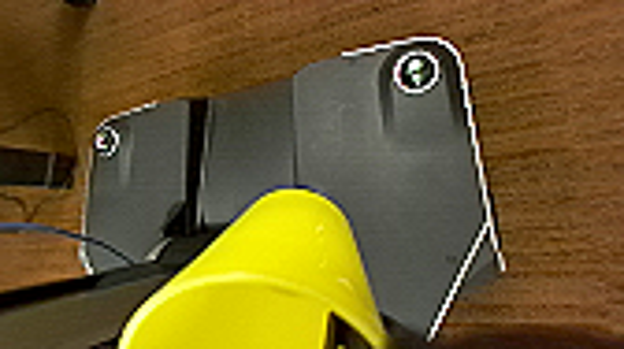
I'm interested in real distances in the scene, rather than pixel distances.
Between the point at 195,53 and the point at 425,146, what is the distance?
1.834 ft

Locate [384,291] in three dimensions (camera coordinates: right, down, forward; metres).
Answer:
(0.087, 0.139, 0.398)

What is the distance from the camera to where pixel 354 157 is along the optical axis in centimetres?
44.4

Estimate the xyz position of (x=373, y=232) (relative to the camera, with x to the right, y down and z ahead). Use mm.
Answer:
(77, 72, 418)

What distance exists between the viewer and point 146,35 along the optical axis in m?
0.844

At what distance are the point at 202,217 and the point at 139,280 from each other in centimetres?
27.8

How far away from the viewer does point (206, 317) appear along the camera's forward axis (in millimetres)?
112

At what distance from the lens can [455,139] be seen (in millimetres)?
402

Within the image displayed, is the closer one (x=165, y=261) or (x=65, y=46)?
(x=165, y=261)

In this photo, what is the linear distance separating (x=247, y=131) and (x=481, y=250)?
0.387 metres

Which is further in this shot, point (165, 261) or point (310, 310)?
point (165, 261)

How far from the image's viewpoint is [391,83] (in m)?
0.440

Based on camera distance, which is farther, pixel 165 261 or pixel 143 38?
pixel 143 38

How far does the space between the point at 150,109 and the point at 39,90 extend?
2.078ft

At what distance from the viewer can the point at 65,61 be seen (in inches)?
36.98

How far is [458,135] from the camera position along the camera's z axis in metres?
0.402

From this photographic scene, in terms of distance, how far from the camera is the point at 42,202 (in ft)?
3.173

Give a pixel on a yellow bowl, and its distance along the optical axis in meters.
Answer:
(269, 280), 0.085 meters
